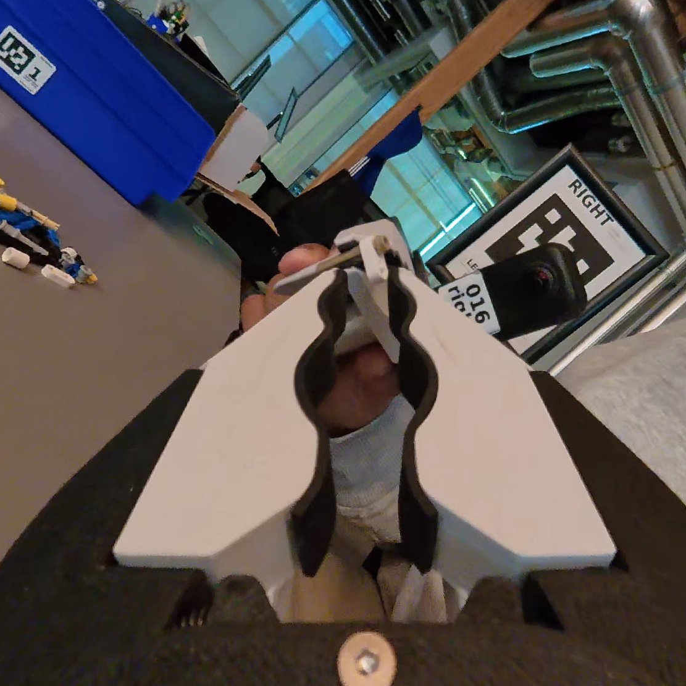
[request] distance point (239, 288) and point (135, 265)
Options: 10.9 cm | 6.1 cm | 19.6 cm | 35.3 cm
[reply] 19.6 cm
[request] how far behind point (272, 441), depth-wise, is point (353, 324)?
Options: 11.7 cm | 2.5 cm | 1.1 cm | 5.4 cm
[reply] 11.7 cm
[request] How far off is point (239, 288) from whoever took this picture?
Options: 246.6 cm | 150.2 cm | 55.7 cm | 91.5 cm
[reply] 55.7 cm
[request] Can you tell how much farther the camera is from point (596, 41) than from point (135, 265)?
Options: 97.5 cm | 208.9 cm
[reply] 208.9 cm
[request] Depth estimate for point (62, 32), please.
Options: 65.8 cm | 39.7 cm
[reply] 39.7 cm
